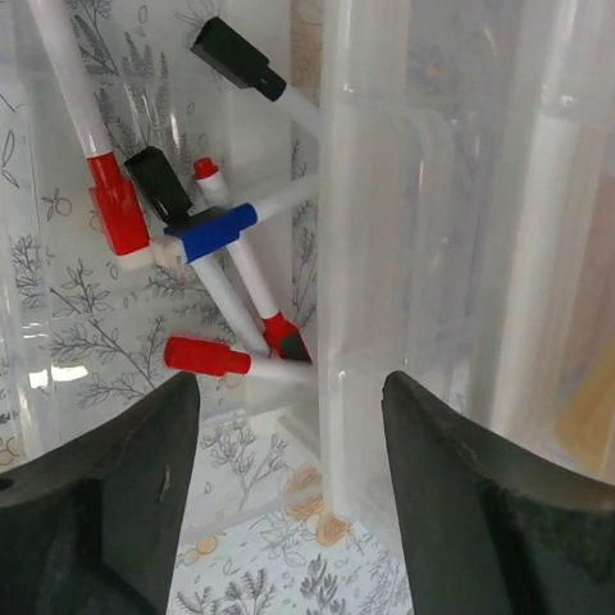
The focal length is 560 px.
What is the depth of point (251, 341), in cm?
23.7
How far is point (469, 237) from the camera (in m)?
0.147
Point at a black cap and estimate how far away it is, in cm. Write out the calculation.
Position in the image: (224, 50)
Endpoints: (201, 30), (280, 94)
Size in the image = √((280 - 201)² + (94 - 30)²) = 102 px
Actual size ≈ 3.4 cm
Depth = focal length × actual size / size in the image = 560 × 3.4 / 102 = 18.7 cm
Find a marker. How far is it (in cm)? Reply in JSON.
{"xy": [205, 358], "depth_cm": 23.8}
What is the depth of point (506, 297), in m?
0.125
